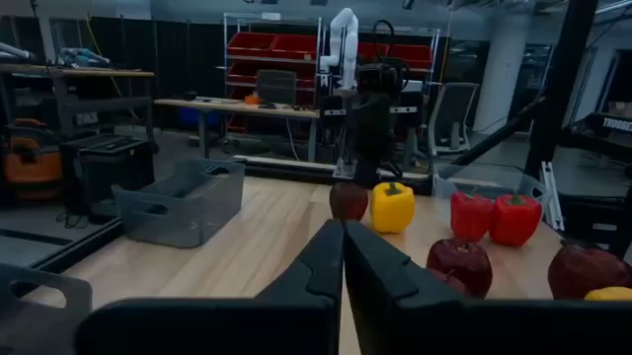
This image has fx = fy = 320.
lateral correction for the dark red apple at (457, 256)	right
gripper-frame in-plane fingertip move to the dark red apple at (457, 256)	right by 138 millimetres; down by 138 millimetres
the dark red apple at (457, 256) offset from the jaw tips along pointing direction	196 millimetres
